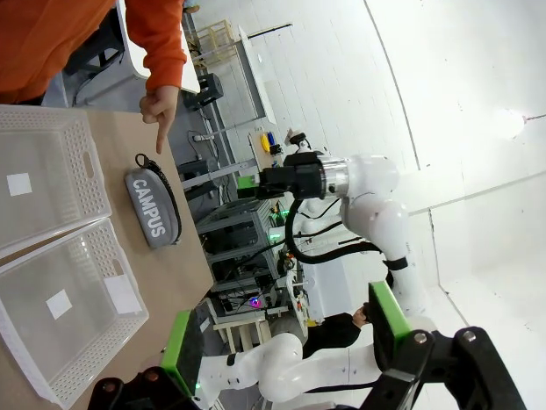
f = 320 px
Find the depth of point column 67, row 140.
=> 52.9 centimetres
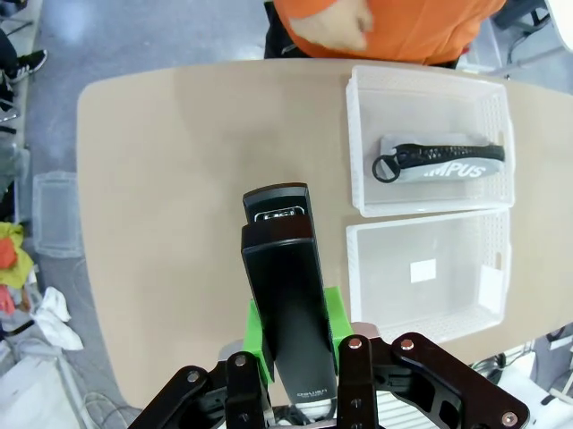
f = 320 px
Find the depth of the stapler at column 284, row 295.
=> 12.0 centimetres
